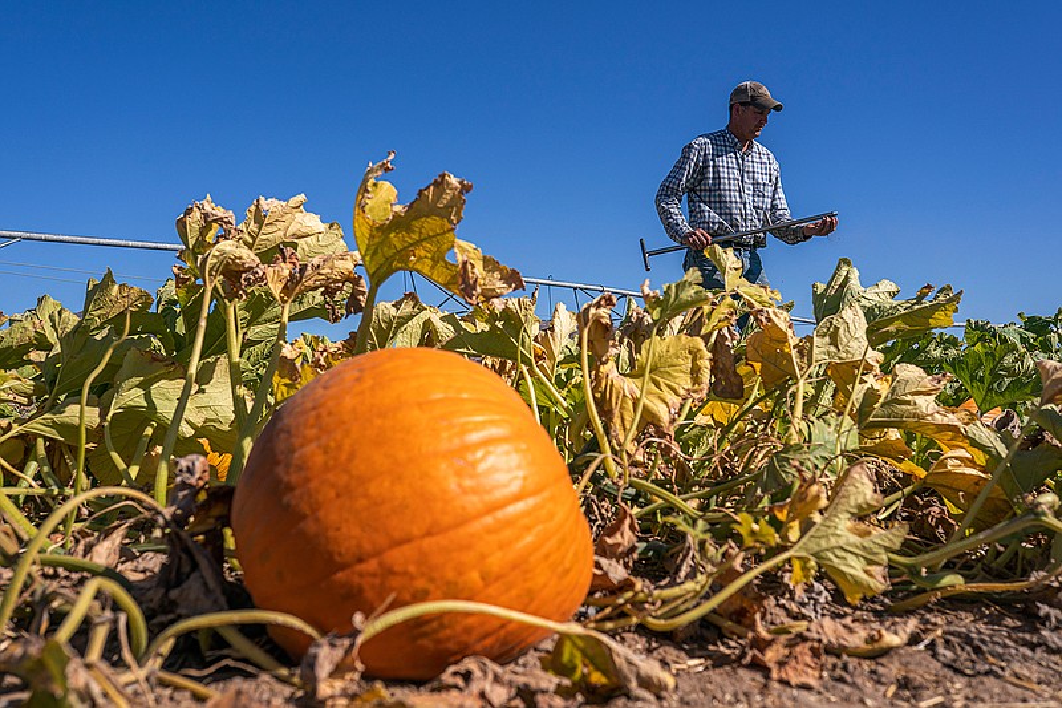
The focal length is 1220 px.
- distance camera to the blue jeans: 4.84 metres.
